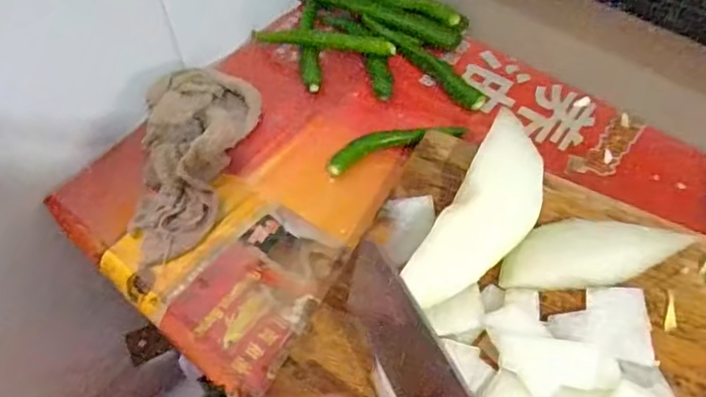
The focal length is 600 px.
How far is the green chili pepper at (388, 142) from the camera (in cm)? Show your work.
Endpoints: (327, 171), (464, 128)
True size ~ 12.5 cm
Size in pixels = sqrt((464 - 327)**2 + (171 - 128)**2) = 144 px
Distance from the camera = focal length * true size / size in pixels = 600 * 12.5 / 144 = 52.1 cm
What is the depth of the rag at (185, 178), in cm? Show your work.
Endpoints: (221, 72), (140, 267)
True size ~ 17.9 cm
Size in pixels = sqrt((221 - 140)**2 + (267 - 72)**2) = 211 px
Distance from the camera = focal length * true size / size in pixels = 600 * 17.9 / 211 = 50.9 cm
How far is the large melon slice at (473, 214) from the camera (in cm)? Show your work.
Endpoints: (528, 136), (422, 308)
True size ~ 14.5 cm
Size in pixels = sqrt((528 - 422)**2 + (308 - 136)**2) = 202 px
Distance from the camera = focal length * true size / size in pixels = 600 * 14.5 / 202 = 43.1 cm
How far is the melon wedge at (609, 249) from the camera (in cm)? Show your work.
Endpoints: (514, 248), (686, 248)
True size ~ 12.2 cm
Size in pixels = 686 - 514 = 172 px
Distance from the camera = focal length * true size / size in pixels = 600 * 12.2 / 172 = 42.6 cm
